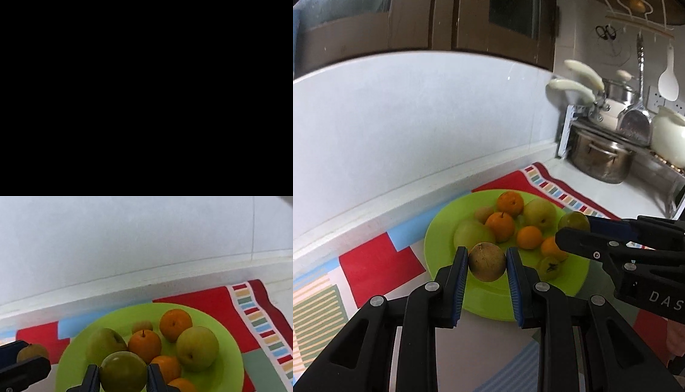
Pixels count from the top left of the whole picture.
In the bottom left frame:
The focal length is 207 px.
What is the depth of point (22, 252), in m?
0.285
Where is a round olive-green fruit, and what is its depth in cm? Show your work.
Position in the image: (123, 374)
Endpoints: (99, 375), (147, 375)
Apparent size = 147 - 99 = 48 px
Real size: about 2.7 cm
Depth = focal length * real size / apparent size = 207 * 2.7 / 48 = 11.6 cm
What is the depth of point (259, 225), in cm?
27.9
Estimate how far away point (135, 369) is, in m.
0.111
